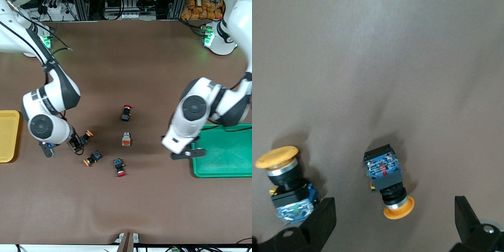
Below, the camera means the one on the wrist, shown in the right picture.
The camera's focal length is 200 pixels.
Q1. The yellow button located at (x=387, y=180) sideways from the fingers: how far?
A1. left by 0.5 inches

Q2. Depth of the yellow button located at (x=387, y=180) from the viewer?
A2. 8.8 inches

